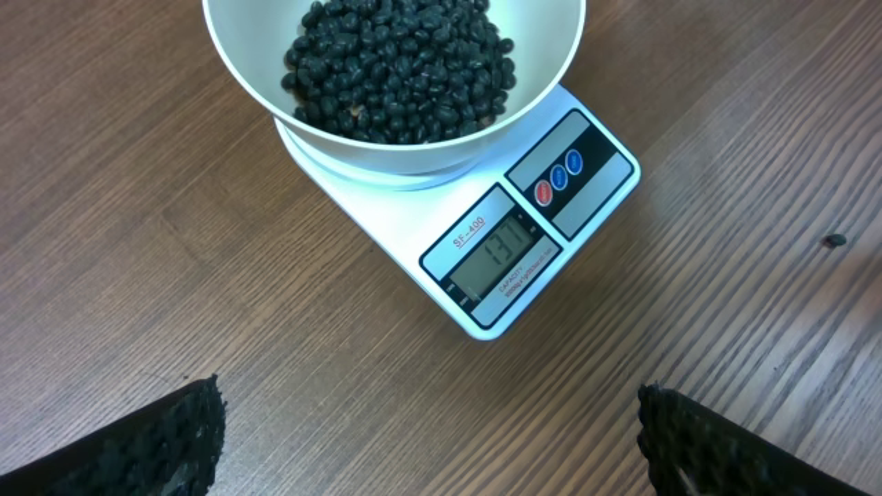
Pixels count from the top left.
(1) Seen through the front of a slide of this image, which side holds the white bowl located at x=255, y=28, right or left?
Solution: left
(2) Of right or left, which half of the picture lacks the part of the white bowl located at x=255, y=28?
Solution: right
